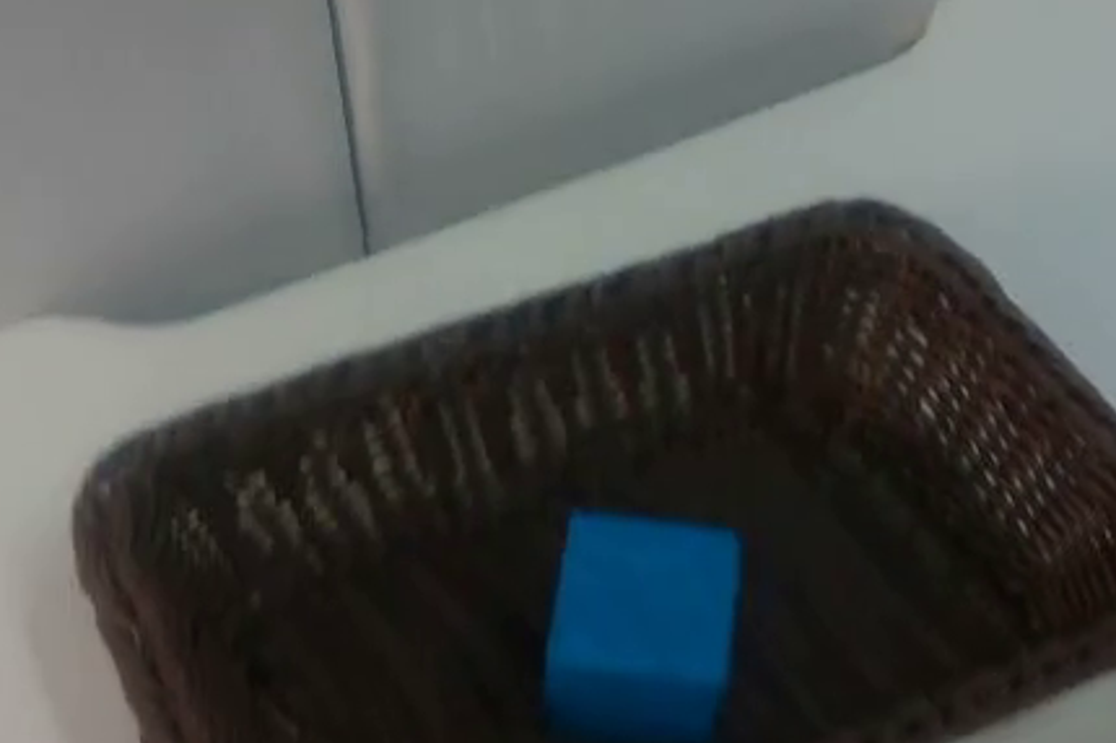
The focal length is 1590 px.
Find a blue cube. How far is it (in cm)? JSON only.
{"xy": [647, 591], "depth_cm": 43.8}
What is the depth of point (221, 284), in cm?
61.6
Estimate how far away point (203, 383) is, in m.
0.565
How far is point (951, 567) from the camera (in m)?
0.514
